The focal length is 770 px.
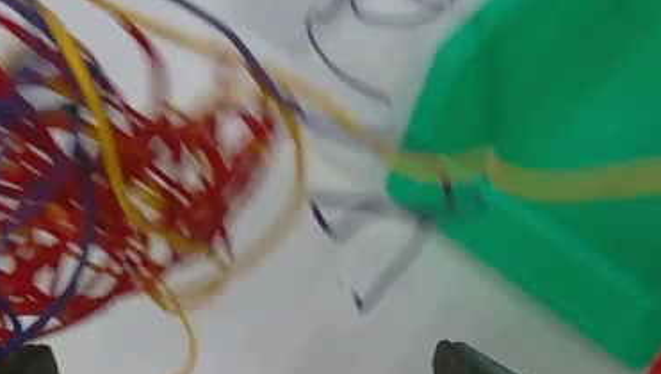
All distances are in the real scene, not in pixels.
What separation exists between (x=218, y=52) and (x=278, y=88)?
0.154 ft

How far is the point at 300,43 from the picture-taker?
0.413 metres

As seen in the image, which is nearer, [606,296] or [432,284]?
[606,296]

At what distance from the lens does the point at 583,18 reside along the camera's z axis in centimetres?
35.2

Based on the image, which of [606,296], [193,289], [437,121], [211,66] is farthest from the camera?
[211,66]

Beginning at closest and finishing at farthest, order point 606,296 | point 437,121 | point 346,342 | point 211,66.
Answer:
point 606,296 → point 437,121 → point 346,342 → point 211,66

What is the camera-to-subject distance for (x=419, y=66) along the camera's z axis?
1.275ft

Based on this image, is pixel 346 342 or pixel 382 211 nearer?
pixel 346 342

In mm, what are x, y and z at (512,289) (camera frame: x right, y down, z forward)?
(74, 43, 325)

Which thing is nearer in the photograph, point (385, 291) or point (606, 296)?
point (606, 296)

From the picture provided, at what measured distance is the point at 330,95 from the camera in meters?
0.392

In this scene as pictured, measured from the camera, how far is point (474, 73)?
30.5 centimetres

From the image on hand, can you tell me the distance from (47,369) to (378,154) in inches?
9.85

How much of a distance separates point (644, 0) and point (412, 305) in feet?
0.585

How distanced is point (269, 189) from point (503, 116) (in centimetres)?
11.1

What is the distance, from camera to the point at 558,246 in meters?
0.284

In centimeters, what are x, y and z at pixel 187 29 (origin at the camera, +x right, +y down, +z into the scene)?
(-8.1, -8.8, 43.8)

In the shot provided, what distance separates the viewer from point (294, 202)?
367 mm

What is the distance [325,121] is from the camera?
385mm

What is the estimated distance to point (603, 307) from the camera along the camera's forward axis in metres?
0.277

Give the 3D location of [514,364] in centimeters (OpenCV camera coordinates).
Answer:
(7.2, 7.1, 30.9)

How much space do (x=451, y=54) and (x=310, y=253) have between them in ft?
0.362

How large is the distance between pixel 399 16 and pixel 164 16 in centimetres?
13.6
